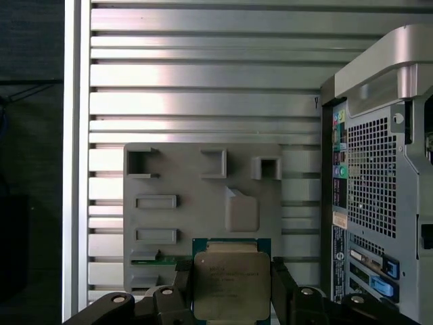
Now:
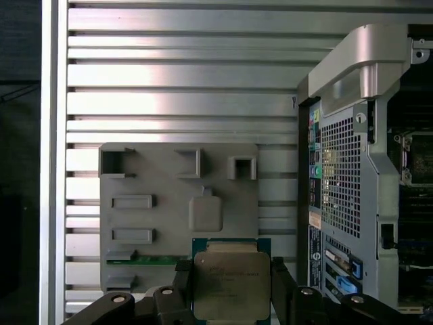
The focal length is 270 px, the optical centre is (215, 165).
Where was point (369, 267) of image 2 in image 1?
[407, 267]
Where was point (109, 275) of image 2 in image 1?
[132, 275]
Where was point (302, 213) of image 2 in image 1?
[326, 213]
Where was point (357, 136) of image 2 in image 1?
[392, 136]
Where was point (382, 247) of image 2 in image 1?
[422, 247]
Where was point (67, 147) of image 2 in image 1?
[89, 147]
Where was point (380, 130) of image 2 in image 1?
[417, 130]
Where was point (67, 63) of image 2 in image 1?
[90, 64]
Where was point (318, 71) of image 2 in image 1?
[347, 71]
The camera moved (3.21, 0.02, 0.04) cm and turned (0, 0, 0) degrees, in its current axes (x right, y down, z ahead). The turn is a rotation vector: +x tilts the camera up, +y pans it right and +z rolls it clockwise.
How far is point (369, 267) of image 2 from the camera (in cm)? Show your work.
Same point in image 1: (407, 267)
Lens distortion: small
Without the rotation = (407, 267) rotated by (0, 0, 0) degrees = (407, 267)
Disparity in x = 407 - 369 = 38 px
Pixels from centre = 407 - 215 = 192 px
Depth = (focal length * move right - pixels from centre * move ahead) / disparity = (270 * 3.21 - 192 * 0.04) / 38 = (866.7 - 7.68) / 38 = 859.02 / 38 = 22.6 cm
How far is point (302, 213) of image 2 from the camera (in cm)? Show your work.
Same point in image 1: (326, 213)
Lens distortion: small
Without the rotation = (326, 213) rotated by (0, 0, 0) degrees = (326, 213)
Disparity in x = 326 - 302 = 24 px
Pixels from centre = 326 - 215 = 111 px
Depth = (focal length * move right - pixels from centre * move ahead) / disparity = (270 * 3.21 - 111 * 0.04) / 24 = (866.7 - 4.44) / 24 = 862.26 / 24 = 35.9 cm
